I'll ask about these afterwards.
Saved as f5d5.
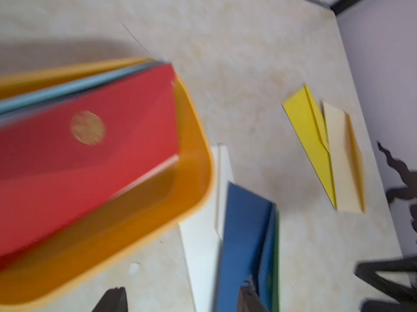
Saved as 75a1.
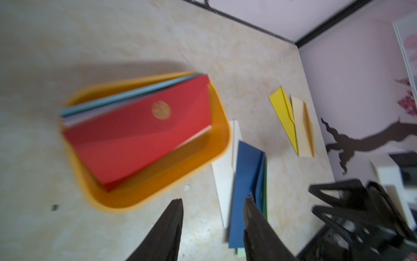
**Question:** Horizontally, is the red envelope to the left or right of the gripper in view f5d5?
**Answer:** left

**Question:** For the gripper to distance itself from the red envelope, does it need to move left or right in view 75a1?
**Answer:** right

